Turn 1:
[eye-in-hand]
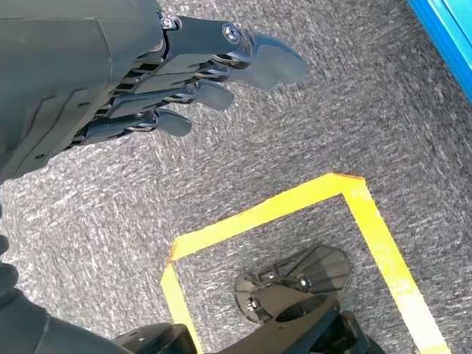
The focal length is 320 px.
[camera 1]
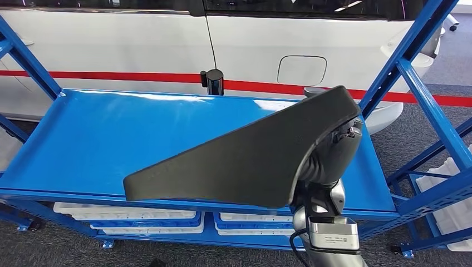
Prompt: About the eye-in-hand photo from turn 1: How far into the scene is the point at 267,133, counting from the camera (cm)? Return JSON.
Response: {"result_cm": 55.7}

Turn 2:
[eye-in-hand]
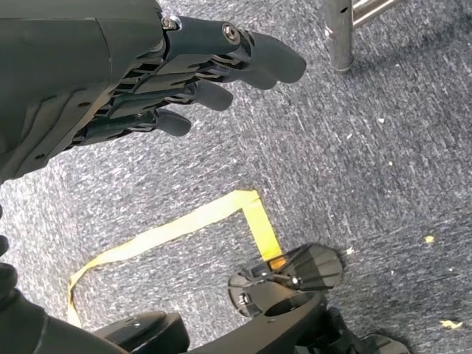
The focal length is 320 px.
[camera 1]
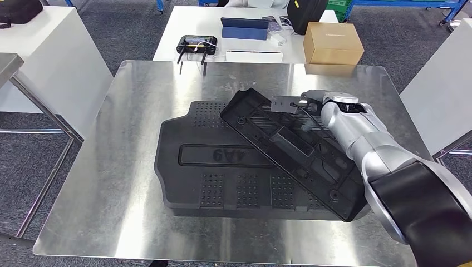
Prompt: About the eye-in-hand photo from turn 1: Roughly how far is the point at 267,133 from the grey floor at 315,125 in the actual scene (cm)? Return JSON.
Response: {"result_cm": 8.0}

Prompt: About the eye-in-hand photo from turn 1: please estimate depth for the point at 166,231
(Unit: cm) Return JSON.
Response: {"result_cm": 61.4}

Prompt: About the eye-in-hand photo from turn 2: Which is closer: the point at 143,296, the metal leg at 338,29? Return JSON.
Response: {"result": "metal leg at 338,29"}

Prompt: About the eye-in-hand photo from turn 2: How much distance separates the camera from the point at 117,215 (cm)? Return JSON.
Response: {"result_cm": 65.3}

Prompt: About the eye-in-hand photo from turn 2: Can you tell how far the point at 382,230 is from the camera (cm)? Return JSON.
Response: {"result_cm": 49.9}

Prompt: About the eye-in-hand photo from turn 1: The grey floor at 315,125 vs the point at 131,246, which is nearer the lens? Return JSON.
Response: {"result": "grey floor at 315,125"}

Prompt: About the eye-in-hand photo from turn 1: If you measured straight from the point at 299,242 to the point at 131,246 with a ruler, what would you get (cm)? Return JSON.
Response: {"result_cm": 33.5}

